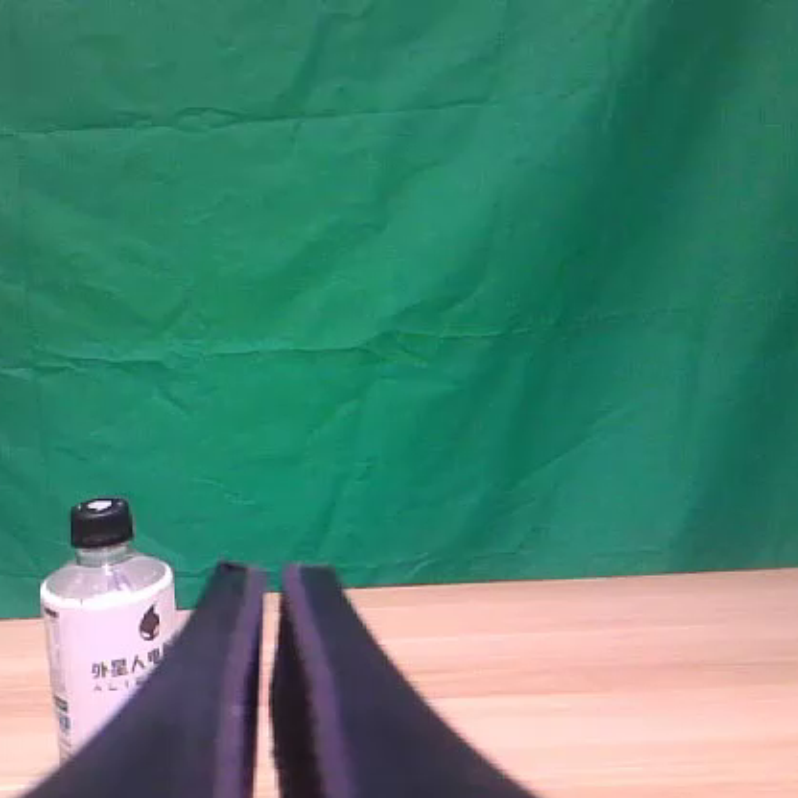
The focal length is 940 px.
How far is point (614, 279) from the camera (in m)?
1.04
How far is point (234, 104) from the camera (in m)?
1.05
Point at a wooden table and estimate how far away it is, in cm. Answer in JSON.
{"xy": [620, 710], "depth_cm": 61.2}
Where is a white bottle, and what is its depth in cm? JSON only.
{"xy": [106, 626], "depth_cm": 44.7}
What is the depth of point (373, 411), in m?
1.09
